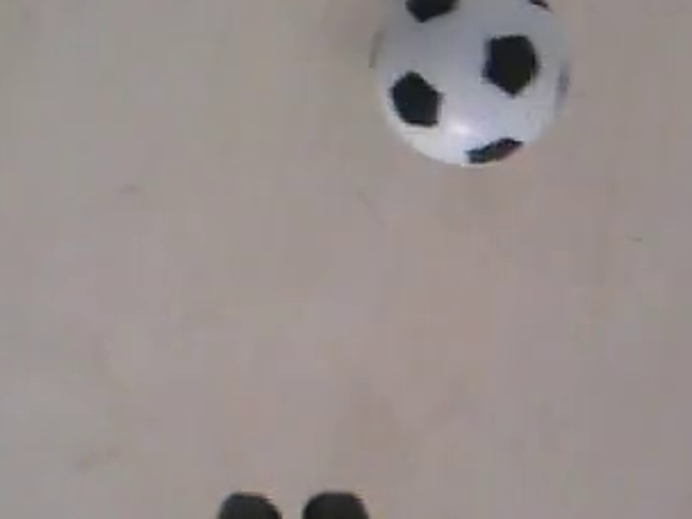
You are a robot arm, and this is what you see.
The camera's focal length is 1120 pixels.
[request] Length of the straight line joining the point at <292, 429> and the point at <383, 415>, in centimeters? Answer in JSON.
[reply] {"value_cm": 2}
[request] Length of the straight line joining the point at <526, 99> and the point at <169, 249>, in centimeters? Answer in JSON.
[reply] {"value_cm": 8}
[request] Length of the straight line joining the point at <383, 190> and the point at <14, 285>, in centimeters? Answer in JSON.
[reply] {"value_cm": 8}
